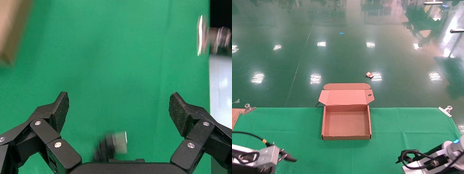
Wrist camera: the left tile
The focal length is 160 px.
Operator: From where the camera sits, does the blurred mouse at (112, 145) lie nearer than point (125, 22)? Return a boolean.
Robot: true
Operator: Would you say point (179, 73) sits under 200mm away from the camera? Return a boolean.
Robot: false
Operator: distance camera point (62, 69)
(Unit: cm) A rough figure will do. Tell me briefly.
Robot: The z-distance from the camera to point (62, 69) is 29cm.
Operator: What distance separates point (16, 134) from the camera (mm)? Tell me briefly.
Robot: The distance between the lens and point (16, 134) is 96mm.
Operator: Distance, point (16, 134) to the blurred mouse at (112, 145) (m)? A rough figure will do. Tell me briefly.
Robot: The distance separating point (16, 134) and the blurred mouse at (112, 145) is roughly 0.20m.
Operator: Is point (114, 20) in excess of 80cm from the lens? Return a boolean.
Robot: false
